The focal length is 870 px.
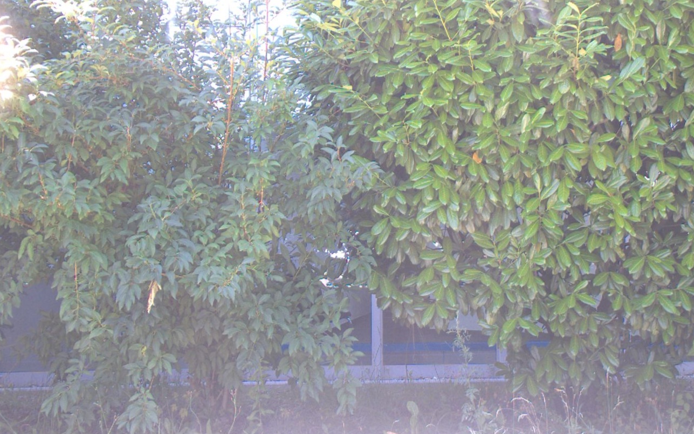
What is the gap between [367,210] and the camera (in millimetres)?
4803

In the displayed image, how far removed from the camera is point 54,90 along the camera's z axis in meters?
3.76

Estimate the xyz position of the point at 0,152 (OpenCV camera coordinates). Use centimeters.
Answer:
(-145, -26, 374)

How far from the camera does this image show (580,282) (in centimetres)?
447

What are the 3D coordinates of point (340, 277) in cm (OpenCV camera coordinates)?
(-3, 31, 476)

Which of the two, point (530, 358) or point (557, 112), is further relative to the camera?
point (530, 358)

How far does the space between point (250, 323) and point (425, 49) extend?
151cm

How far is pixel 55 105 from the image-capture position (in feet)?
12.5

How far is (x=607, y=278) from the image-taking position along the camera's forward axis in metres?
4.36

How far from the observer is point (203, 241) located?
404cm

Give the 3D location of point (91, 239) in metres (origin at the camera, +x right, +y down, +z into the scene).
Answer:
(-1.14, 0.10, 3.97)

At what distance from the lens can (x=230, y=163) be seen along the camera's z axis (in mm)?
4331

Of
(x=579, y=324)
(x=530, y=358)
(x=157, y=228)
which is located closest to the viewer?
(x=157, y=228)

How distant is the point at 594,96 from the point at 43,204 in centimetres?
246

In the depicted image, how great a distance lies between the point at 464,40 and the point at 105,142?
171 centimetres

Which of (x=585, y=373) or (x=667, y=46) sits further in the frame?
(x=585, y=373)

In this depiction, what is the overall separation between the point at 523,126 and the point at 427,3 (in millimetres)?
724

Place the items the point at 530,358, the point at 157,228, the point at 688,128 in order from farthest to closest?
the point at 530,358, the point at 688,128, the point at 157,228

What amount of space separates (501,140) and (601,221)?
674mm

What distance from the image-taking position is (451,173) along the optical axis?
423 cm

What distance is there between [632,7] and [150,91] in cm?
232

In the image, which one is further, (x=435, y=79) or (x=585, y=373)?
(x=585, y=373)

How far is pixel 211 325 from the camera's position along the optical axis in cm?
416
